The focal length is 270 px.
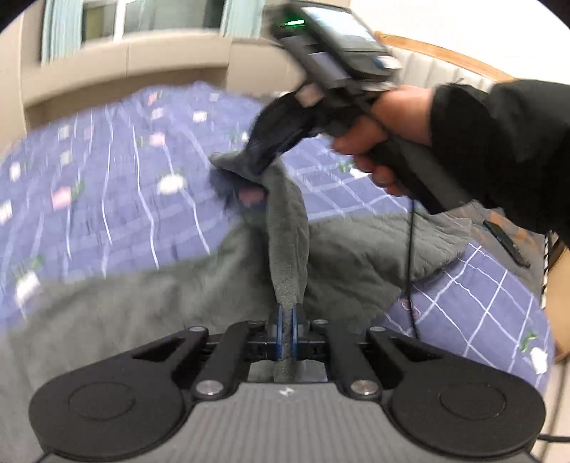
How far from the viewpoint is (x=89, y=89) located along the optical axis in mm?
1047

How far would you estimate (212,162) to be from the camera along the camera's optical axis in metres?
0.44

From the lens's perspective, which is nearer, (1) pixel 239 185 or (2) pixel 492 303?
(2) pixel 492 303

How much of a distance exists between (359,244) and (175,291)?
0.19 meters

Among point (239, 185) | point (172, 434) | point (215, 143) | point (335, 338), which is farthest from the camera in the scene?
point (215, 143)

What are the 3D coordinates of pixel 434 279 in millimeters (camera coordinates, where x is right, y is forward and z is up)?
(189, 302, -41)

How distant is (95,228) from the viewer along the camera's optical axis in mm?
300

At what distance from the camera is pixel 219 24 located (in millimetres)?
1635

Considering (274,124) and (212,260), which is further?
(212,260)

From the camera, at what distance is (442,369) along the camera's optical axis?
6.1 cm

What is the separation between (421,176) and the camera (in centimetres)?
17.5

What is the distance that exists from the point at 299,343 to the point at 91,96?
184.1cm

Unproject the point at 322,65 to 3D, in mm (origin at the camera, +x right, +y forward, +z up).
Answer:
(24, 150, 125)

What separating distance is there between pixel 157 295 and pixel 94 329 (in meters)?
0.07

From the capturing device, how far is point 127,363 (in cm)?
6.2

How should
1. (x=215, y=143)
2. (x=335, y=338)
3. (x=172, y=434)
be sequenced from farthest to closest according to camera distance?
1. (x=215, y=143)
2. (x=335, y=338)
3. (x=172, y=434)

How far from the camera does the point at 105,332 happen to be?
0.17m

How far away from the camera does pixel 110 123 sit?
64.3 cm

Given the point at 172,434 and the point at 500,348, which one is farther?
the point at 500,348

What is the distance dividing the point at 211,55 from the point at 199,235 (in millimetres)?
1570

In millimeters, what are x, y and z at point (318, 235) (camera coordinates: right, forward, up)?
(33, 287, 13)

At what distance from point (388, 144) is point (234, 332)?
17.1 cm

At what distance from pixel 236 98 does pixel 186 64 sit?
0.79m
